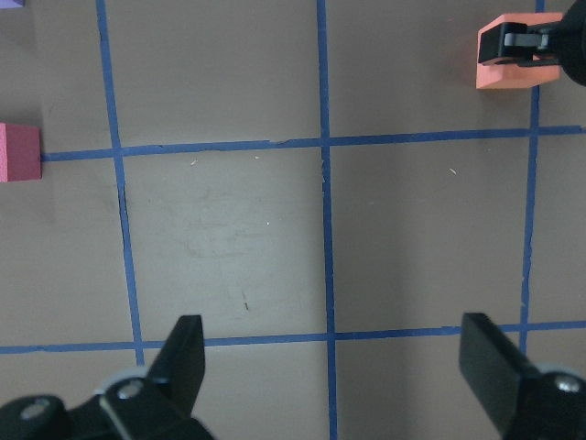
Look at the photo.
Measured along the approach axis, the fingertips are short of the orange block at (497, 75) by 0.31 meters.
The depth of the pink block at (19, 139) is 0.45 meters.
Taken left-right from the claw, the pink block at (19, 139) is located 0.32 meters to the left.
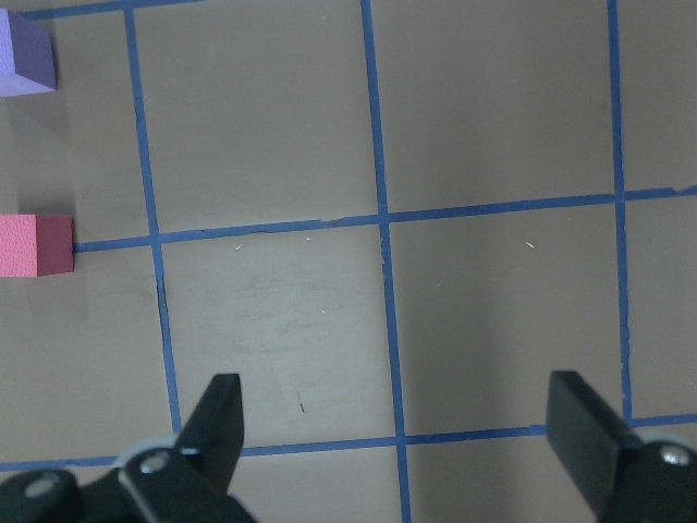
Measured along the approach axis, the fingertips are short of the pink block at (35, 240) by 0.31 meters.
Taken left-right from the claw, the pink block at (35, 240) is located 0.32 meters to the left.
